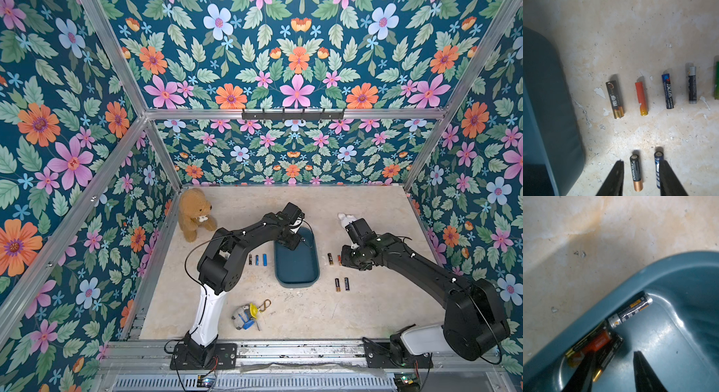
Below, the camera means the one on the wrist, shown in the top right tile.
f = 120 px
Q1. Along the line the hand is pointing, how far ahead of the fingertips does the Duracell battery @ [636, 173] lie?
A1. For the fingertips to be even with the Duracell battery @ [636, 173], the arm must advance 0.045 m.

